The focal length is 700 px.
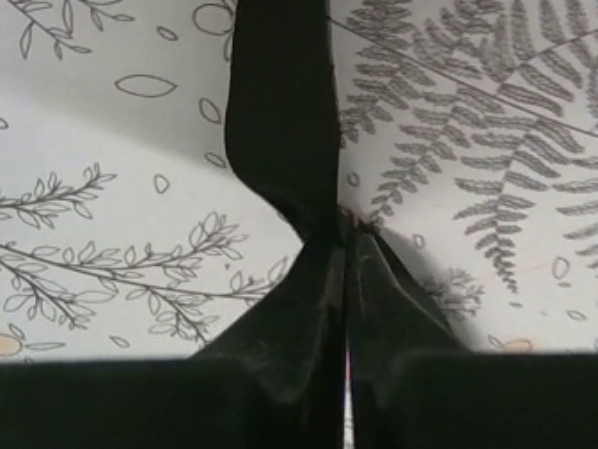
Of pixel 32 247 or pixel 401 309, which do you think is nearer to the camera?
pixel 401 309

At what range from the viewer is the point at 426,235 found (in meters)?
0.162

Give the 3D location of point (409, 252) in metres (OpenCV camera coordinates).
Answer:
(0.026, 0.007, 0.166)

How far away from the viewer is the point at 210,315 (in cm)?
17.6

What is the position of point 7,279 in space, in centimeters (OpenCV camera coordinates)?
(-6.5, 1.2, 16.2)

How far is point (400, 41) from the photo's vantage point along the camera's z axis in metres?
0.125

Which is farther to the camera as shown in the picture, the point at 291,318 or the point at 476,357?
the point at 291,318

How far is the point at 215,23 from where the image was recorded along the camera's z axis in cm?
12.0

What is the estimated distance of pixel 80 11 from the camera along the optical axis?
11.7cm

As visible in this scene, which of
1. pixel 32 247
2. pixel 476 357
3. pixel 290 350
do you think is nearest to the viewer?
pixel 476 357

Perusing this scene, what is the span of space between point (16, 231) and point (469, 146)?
0.098m

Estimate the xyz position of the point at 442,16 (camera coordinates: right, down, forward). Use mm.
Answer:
(26, -38, 122)

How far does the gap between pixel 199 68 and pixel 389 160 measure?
44 mm

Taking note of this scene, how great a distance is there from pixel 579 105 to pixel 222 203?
77mm

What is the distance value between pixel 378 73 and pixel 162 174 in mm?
49

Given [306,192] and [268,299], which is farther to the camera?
[306,192]

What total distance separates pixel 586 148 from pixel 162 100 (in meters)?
0.089

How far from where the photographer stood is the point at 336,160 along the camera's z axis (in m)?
0.144

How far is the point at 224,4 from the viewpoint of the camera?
11.8 cm

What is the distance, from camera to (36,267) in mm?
160

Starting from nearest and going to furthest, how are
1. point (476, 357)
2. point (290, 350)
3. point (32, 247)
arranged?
1. point (476, 357)
2. point (290, 350)
3. point (32, 247)

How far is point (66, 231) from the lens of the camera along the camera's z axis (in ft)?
0.502

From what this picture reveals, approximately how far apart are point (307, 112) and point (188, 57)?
0.025 m
